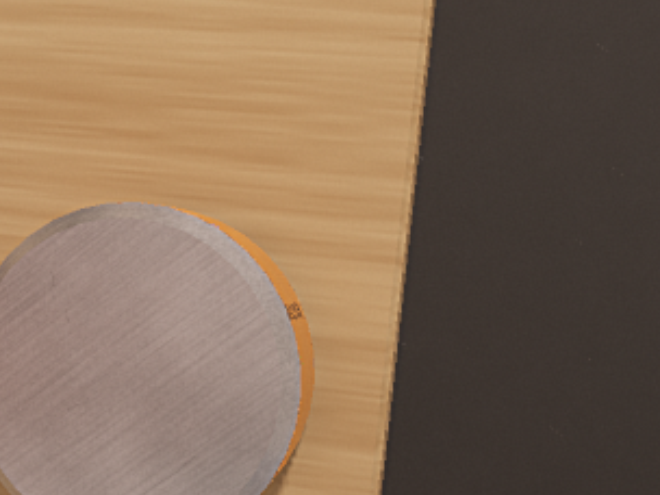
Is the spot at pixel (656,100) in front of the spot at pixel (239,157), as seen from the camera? no
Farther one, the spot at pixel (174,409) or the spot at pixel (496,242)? the spot at pixel (496,242)
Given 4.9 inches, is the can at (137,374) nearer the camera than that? no
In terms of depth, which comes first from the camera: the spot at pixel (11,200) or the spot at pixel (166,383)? the spot at pixel (166,383)
